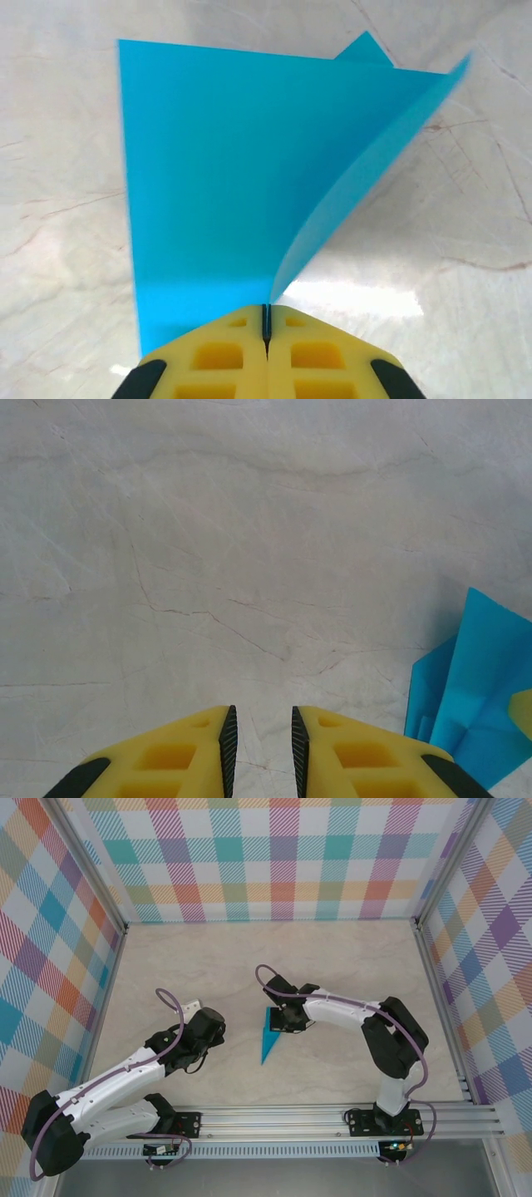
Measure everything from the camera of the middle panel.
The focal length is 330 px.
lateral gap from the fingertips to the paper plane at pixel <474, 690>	0.16 metres right.
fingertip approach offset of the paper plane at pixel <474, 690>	0.12 metres.
